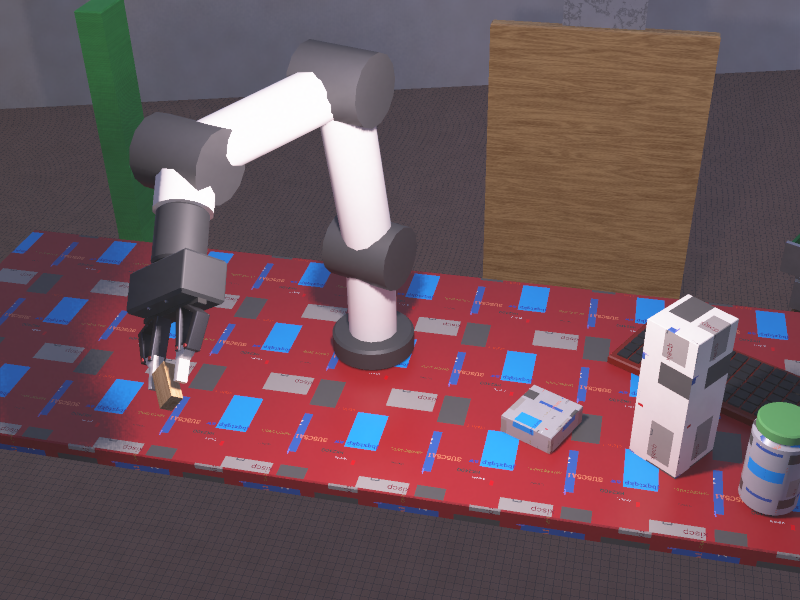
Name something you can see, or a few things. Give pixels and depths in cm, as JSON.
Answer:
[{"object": "box", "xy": [682, 384], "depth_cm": 121.5}]

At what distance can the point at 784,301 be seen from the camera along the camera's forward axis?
127.94 inches

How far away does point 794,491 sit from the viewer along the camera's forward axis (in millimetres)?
1211

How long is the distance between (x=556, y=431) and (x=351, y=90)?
0.506m

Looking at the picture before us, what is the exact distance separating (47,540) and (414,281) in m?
1.325

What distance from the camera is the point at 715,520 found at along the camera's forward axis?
1.230 meters

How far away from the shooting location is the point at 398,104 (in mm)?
4603

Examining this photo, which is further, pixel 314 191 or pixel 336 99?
pixel 314 191

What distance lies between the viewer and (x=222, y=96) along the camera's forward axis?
4.699 m

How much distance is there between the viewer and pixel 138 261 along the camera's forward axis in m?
1.750

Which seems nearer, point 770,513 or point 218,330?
point 770,513

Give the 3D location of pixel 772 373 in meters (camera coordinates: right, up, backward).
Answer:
(0.521, -0.103, -1.435)

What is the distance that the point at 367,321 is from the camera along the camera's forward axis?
1.465m

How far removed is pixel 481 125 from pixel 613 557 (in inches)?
95.40

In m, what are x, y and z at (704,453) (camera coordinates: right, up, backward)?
(0.391, -0.197, -1.318)

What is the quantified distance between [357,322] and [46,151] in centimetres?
319.8

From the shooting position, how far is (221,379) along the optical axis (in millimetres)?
1476
